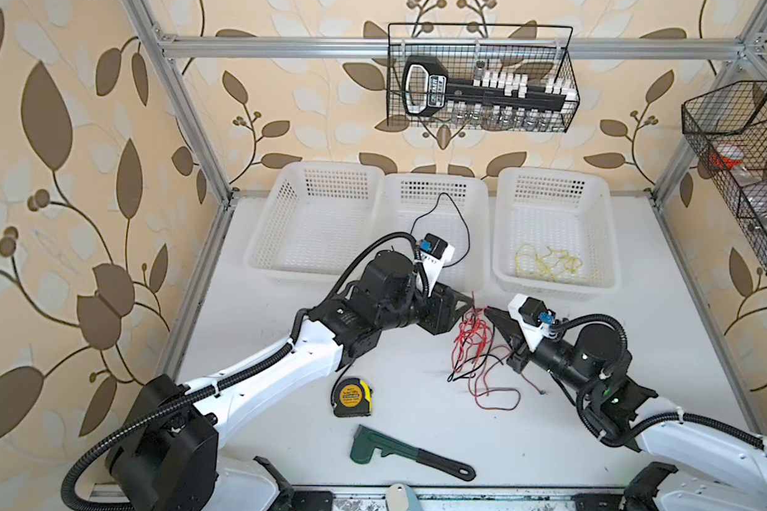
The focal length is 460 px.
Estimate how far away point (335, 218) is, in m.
1.182
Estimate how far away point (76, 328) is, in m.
0.742
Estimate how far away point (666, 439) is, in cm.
55.3
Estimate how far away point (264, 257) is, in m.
1.031
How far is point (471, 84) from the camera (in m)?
0.838
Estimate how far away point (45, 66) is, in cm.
67.9
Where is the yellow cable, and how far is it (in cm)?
(556, 265), 105.8 cm
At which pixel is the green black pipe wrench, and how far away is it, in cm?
(367, 440), 81.9 cm
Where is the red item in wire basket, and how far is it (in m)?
(730, 162), 0.824 m
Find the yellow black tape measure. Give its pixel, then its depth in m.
(354, 397), 0.852 m
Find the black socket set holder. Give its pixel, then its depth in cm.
(428, 87), 85.3 cm
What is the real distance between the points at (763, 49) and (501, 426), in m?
0.890
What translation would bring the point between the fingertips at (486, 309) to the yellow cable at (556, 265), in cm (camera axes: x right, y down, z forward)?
20.8, -5.9, 28.6
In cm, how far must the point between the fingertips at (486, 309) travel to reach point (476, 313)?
1.8
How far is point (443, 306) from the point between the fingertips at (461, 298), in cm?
11.1
